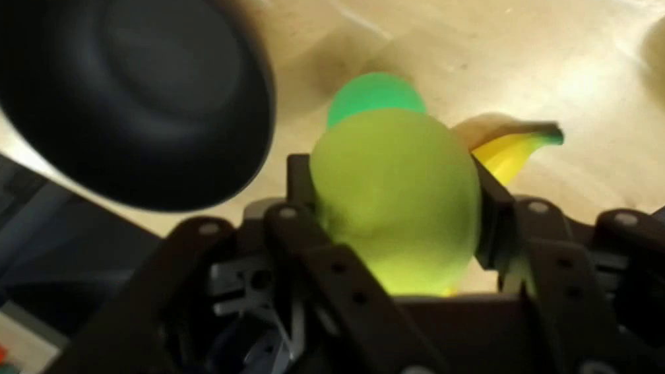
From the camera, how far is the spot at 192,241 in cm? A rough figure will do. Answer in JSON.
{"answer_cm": 11}

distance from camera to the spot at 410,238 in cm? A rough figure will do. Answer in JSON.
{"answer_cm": 14}

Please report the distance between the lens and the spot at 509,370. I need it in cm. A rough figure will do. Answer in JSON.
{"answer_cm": 8}

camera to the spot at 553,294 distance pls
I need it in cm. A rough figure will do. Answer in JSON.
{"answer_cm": 9}

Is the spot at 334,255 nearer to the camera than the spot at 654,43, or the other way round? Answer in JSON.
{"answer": "spot at 334,255"}

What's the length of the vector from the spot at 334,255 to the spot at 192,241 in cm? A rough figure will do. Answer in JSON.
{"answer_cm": 3}

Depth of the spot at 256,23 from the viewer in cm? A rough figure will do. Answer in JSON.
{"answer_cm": 31}

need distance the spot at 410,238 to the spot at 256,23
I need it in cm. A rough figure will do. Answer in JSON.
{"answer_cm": 22}

